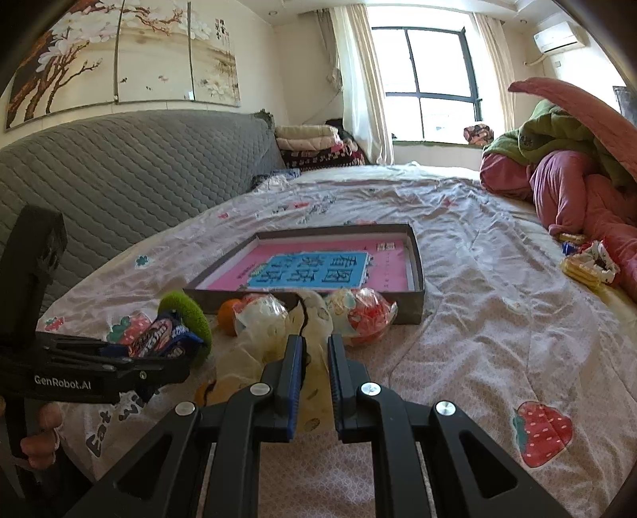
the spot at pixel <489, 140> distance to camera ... 78.3 inches
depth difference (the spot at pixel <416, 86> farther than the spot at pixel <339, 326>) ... 86.9 inches
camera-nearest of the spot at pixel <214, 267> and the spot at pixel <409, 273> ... the spot at pixel <409, 273>
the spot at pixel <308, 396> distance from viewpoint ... 4.7 inches
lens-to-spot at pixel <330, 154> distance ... 71.5 inches
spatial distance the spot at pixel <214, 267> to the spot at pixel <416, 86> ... 144.8 inches
